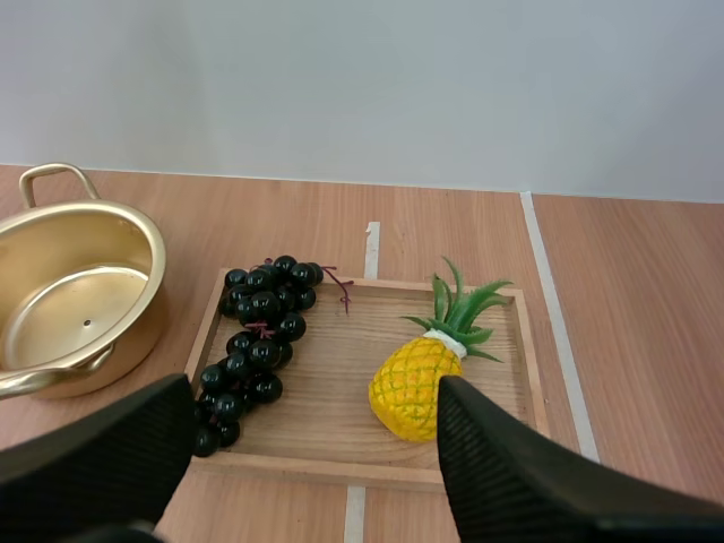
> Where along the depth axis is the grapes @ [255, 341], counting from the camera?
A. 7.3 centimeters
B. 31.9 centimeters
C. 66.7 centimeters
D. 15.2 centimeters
B. 31.9 centimeters
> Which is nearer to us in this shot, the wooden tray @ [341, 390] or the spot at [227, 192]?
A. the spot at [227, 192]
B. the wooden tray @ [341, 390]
B. the wooden tray @ [341, 390]
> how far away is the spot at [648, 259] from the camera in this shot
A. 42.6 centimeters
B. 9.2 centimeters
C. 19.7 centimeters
A. 42.6 centimeters
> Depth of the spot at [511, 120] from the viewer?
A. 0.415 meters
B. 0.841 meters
A. 0.415 meters
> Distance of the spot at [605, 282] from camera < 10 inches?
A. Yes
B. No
B. No
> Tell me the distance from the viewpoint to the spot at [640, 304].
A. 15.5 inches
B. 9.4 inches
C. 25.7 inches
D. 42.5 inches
A. 15.5 inches
